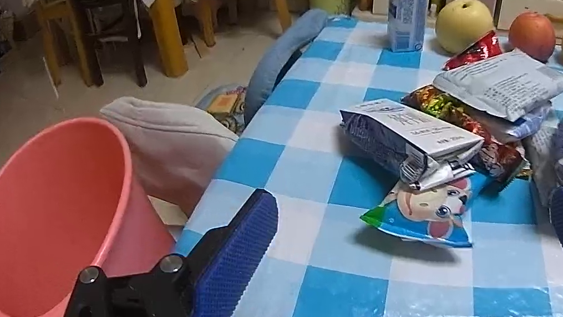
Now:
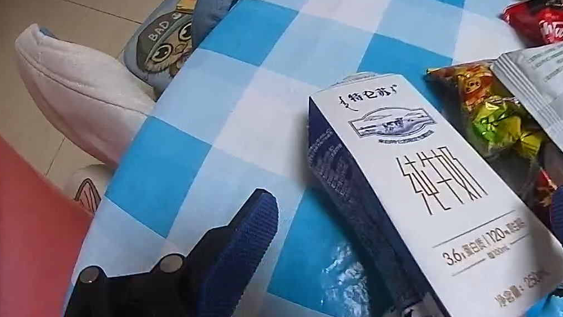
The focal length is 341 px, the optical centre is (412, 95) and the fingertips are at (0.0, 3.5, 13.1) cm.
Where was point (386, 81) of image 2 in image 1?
[379, 100]
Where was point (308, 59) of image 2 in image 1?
[332, 103]
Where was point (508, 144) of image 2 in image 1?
[446, 112]
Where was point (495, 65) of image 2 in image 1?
[433, 82]
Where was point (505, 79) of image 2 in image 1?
[439, 86]
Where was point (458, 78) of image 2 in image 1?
[416, 94]
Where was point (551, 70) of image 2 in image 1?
[463, 75]
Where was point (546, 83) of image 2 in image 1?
[460, 81]
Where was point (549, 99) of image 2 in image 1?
[463, 88]
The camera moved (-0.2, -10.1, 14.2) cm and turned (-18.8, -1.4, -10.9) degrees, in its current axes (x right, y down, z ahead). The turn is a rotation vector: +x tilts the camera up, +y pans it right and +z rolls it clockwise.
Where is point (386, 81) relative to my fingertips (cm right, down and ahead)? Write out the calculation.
In image 1: (379, 100)
Lens distortion: small
Without the rotation = (379, 100) rotated by (18.8, 1.4, 10.9) degrees = (397, -21)
Parallax in y = -21 - 81 = -102 px
Pixels from centre = -21 - 95 = -116 px
Depth = (focal length × move down - pixels from centre × move ahead) / parallax = (341 × (-10.1) - (-116) × 14.2) / (-102) = (-3444.1 - (-1647.2)) / (-102) = -1796.9 / (-102) = 17.6 cm
Right of the camera = (x - centre x) × depth / focal length = (386 - 412) × 17.6 / 341 = -1.3 cm
Down from the camera = (y - centre y) × depth / focal length = (81 - 95) × 17.6 / 341 = -0.7 cm
From the fingertips = (right, down, depth) - fingertips = (-1.3, -0.7, 17.6) - (0.0, 3.5, 13.1) = (-1.3, -4.2, 4.5) cm
Would the fingertips close on that exact spot? no
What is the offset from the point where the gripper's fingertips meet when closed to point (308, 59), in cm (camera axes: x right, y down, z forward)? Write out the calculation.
In image 1: (332, 103)
Lens distortion: small
Without the rotation = (332, 103) rotated by (18.8, 1.4, 10.9) degrees = (348, -27)
Parallax in y = -27 - 59 = -86 px
Pixels from centre = -27 - 95 = -122 px
Depth = (focal length × move down - pixels from centre × move ahead) / parallax = (341 × (-10.1) - (-122) × 14.2) / (-86) = (-3444.1 - (-1732.4)) / (-86) = -1711.7 / (-86) = 19.9 cm
Right of the camera ≈ -6.3 cm
Down from the camera ≈ -2.1 cm
From the fingertips = (right, down, depth) - fingertips = (-6.3, -2.1, 19.9) - (0.0, 3.5, 13.1) = (-6.3, -5.6, 6.8) cm
Would the fingertips close on that exact spot? no
